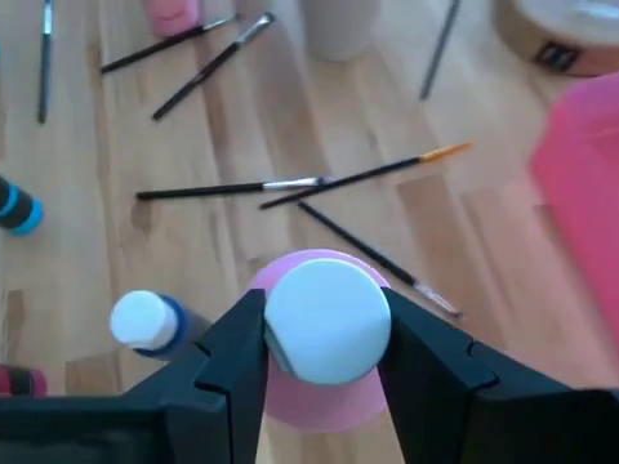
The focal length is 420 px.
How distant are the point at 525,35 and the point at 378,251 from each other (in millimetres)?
220

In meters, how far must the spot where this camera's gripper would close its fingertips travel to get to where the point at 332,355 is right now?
0.024

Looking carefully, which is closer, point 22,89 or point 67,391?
point 67,391

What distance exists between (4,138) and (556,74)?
482 mm

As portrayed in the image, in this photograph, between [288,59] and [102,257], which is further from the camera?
[288,59]

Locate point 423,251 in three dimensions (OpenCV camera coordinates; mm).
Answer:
(82, 15, 308)

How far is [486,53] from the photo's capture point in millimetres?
370

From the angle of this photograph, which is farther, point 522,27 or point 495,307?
point 522,27

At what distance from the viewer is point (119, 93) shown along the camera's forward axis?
1.210 feet

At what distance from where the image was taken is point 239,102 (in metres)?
0.361

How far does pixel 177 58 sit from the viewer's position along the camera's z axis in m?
0.381

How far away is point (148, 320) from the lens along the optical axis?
19.9 centimetres

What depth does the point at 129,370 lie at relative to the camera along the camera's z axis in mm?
283

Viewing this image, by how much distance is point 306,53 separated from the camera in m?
0.377

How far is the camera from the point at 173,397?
5.4cm

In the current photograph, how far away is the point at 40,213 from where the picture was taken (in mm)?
323

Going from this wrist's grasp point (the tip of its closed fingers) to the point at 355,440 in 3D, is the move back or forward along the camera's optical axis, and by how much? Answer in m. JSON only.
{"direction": "forward", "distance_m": 0.156}

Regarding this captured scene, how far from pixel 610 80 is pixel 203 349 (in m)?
0.315

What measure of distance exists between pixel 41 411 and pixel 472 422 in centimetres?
5.3

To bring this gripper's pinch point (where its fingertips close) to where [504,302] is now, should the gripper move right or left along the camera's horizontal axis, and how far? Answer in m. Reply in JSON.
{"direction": "right", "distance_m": 0.129}

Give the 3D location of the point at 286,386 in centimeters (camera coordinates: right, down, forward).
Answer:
(-0.6, 3.9, 10.6)

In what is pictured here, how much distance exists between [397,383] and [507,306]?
0.784 ft

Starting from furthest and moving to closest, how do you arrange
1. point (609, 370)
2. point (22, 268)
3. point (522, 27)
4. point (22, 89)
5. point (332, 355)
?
point (22, 89), point (522, 27), point (22, 268), point (609, 370), point (332, 355)

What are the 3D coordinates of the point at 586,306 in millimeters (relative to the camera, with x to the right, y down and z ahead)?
(186, 50, 291)

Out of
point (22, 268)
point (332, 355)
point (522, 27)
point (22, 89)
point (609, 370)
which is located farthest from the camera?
point (22, 89)

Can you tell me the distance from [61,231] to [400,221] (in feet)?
0.874

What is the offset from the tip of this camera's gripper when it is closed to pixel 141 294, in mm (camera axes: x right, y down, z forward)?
(-89, 13, 95)
